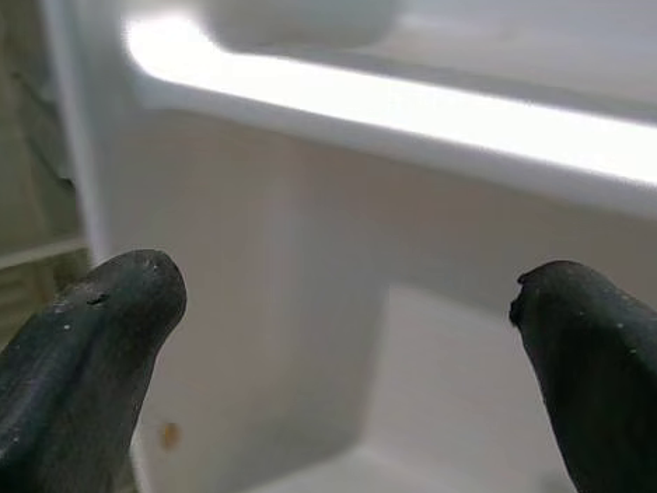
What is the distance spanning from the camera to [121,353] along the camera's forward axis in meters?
0.075

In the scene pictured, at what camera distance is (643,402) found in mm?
68

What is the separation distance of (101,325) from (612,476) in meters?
0.069

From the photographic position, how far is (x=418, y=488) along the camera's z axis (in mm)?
270

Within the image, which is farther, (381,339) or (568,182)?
(381,339)

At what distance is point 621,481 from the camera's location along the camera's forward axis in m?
0.072

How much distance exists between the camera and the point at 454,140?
111 millimetres

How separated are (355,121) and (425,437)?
18.5 centimetres

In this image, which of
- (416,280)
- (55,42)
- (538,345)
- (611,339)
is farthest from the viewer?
(416,280)

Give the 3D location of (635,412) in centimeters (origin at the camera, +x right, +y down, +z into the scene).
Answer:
(3.7, 2.0, 7.0)

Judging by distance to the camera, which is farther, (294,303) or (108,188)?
(294,303)

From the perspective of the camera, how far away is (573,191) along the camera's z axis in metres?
0.100

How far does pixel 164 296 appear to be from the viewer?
9.2 centimetres

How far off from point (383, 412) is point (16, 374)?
22.5cm

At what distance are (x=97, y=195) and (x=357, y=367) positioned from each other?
5.63 inches

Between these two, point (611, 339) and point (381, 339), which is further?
point (381, 339)

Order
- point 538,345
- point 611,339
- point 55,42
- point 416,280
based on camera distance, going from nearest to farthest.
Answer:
point 611,339 < point 538,345 < point 55,42 < point 416,280

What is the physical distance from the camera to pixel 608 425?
0.245 ft

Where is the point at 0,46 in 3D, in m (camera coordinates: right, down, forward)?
(-0.305, -0.186, 0.512)

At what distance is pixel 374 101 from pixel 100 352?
7.6 cm

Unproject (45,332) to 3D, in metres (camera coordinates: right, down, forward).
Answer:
(-0.034, 0.010, 0.066)

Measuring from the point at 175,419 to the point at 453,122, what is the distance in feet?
0.529

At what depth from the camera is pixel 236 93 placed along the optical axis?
13.5 cm
